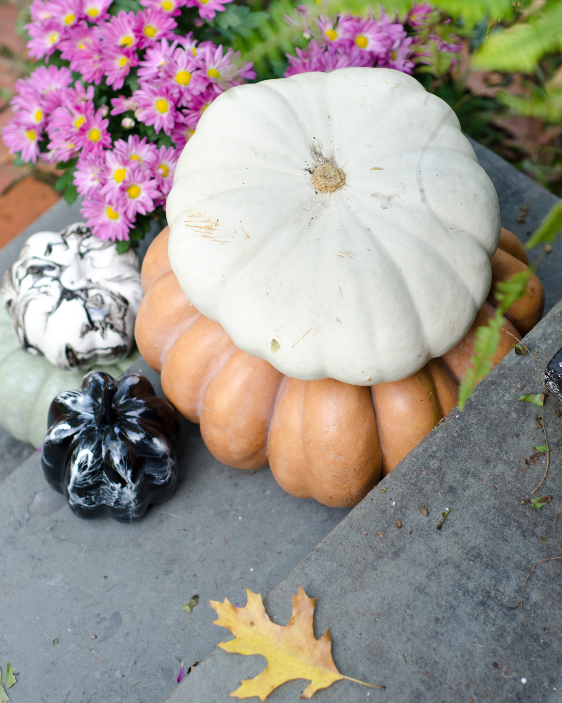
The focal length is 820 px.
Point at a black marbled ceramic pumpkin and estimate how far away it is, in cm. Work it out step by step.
Location: (112, 446)
Endpoints: (106, 373), (116, 519)
Size in pixels = sqrt((116 - 106)^2 + (519 - 373)^2) = 146 px
Physical size ≈ 13.9 cm
Depth = focal length * physical size / size in pixels = 820 * 13.9 / 146 = 78.1 cm
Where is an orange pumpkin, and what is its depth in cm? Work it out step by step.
Location: (306, 413)
Endpoints: (163, 385), (494, 365)
Size in pixels = sqrt((494 - 163)^2 + (385 - 365)^2) = 332 px
Physical size ≈ 30.6 cm
Depth = focal length * physical size / size in pixels = 820 * 30.6 / 332 = 75.6 cm
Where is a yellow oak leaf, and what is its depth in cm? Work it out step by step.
Location: (279, 646)
Endpoints: (209, 601), (383, 687)
Size in pixels = sqrt((383 - 209)^2 + (687 - 601)^2) = 194 px
Physical size ≈ 15.2 cm
Depth = focal length * physical size / size in pixels = 820 * 15.2 / 194 = 64.2 cm
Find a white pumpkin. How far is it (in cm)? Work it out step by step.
Location: (335, 223)
Endpoints: (183, 150), (484, 296)
Size in pixels = sqrt((484 - 183)^2 + (296 - 150)^2) = 335 px
Physical size ≈ 27.3 cm
Depth = focal length * physical size / size in pixels = 820 * 27.3 / 335 = 66.8 cm
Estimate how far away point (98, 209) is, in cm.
86.3
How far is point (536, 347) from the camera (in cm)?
69.8
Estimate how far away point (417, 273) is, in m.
0.648
